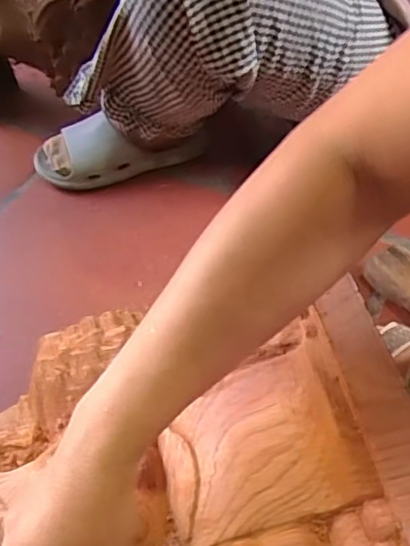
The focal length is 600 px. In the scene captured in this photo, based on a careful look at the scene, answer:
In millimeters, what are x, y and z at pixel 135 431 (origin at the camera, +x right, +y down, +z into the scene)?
(-36, 83, 310)

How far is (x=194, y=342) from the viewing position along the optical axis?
31.4 centimetres

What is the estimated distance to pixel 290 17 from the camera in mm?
524

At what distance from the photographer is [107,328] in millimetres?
509

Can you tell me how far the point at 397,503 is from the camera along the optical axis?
0.330m

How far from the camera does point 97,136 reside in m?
0.840

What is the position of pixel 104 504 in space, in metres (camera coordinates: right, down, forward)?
(-0.053, 0.122, 0.309)

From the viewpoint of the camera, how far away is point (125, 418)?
1.009 ft

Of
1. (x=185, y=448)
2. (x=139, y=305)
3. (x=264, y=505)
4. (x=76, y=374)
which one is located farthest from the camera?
(x=139, y=305)

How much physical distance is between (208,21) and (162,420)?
332mm

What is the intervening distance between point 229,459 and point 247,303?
0.124m

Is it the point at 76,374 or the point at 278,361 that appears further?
the point at 76,374

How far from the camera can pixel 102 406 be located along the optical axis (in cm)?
31.4

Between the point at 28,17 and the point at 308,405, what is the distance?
0.673 m

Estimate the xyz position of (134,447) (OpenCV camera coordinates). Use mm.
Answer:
(-37, 92, 311)

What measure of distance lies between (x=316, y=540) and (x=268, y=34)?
0.397 m

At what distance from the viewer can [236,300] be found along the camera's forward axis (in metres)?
0.314

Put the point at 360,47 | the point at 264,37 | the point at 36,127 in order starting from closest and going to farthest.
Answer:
the point at 264,37 < the point at 360,47 < the point at 36,127

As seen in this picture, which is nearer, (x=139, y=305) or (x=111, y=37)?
(x=111, y=37)

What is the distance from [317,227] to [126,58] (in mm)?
360

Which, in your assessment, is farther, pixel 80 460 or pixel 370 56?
pixel 370 56

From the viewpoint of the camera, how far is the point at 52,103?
0.965 m

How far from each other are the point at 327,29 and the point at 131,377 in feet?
1.321
